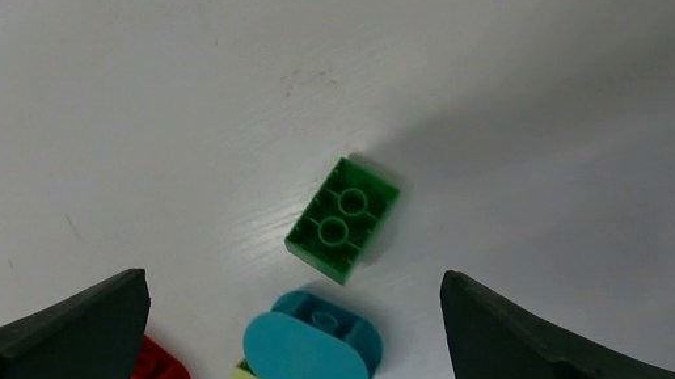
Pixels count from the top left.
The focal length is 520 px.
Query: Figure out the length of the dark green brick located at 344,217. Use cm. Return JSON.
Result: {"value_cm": 5.0}
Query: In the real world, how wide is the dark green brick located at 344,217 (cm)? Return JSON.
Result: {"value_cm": 3.2}
